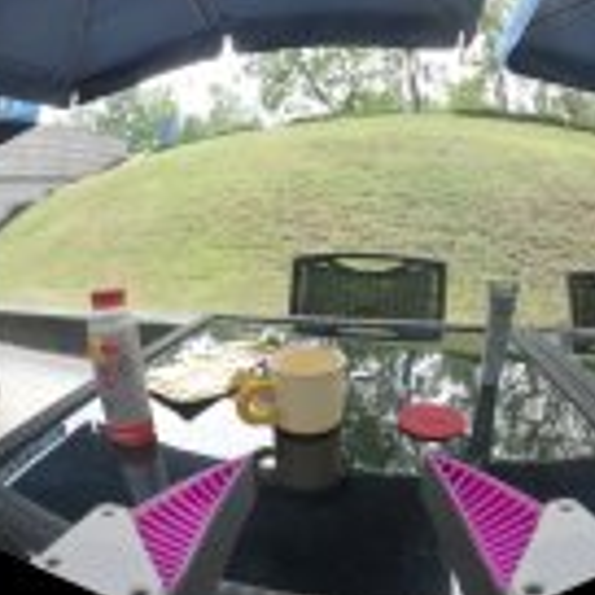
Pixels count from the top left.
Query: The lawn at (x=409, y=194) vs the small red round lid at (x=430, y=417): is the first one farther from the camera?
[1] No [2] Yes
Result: 2
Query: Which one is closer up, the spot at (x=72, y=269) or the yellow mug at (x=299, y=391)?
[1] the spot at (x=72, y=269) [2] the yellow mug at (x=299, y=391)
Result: 2
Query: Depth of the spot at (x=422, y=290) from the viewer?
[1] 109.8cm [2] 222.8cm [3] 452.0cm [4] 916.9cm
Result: 1
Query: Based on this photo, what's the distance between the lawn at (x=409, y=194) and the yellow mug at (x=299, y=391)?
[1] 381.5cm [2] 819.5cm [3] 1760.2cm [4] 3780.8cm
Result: 1
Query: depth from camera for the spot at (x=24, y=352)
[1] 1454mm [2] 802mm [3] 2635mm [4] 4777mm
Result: 3
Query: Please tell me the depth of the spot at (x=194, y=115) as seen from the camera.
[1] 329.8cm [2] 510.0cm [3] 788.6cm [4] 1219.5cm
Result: 2
